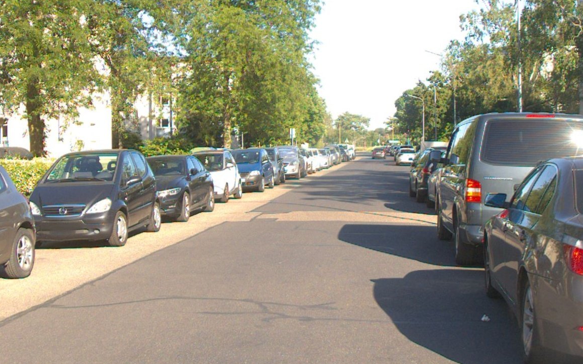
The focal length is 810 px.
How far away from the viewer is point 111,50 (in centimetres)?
3017

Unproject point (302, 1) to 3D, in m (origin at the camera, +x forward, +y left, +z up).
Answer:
(68.32, -0.93, 14.52)

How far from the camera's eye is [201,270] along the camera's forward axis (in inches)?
404

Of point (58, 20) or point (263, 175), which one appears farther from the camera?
point (263, 175)

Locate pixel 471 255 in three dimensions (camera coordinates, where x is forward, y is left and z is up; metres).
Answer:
(11.03, -2.36, -0.92)

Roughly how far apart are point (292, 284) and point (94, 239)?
15.8 feet

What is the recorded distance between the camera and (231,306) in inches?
313

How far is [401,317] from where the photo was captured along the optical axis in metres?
7.57

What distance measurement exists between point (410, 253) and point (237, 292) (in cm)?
410

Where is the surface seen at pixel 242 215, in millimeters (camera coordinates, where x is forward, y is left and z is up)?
(18998, 1142, -744)

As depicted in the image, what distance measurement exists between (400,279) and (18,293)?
438 centimetres

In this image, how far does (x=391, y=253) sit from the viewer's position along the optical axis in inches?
470

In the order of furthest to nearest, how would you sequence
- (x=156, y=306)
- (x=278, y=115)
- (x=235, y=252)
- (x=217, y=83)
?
(x=278, y=115) > (x=217, y=83) > (x=235, y=252) > (x=156, y=306)

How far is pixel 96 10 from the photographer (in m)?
27.0

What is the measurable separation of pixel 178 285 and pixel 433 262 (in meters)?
3.68

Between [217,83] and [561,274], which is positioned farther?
[217,83]

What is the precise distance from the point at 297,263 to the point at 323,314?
3.15 meters

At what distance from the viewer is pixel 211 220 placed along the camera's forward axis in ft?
58.5

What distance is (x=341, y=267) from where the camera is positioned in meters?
10.6

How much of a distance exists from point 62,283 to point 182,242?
13.6 ft

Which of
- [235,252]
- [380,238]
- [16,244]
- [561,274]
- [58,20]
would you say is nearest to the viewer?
[561,274]

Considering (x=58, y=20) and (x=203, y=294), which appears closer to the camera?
(x=203, y=294)

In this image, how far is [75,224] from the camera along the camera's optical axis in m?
13.0
